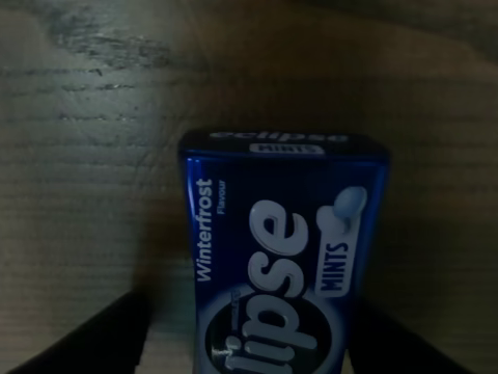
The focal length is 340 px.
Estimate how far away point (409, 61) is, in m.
0.076
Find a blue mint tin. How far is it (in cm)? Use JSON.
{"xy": [281, 229], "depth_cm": 6.5}
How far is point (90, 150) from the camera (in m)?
0.083
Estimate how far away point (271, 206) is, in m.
0.064
